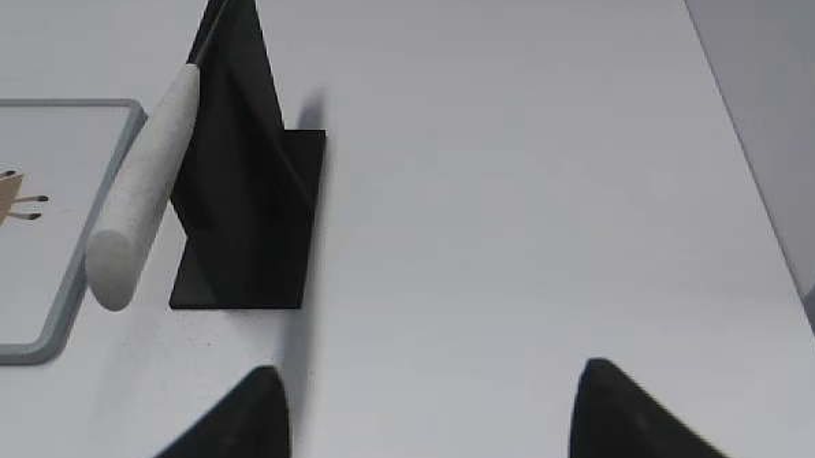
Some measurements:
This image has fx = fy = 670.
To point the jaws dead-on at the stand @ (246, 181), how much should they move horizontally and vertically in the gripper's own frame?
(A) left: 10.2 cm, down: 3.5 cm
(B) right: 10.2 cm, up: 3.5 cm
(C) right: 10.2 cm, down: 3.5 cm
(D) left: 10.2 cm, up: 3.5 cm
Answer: A
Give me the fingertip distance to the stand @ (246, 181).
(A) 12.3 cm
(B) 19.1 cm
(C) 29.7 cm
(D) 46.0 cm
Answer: C
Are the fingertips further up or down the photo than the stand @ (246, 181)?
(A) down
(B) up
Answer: A
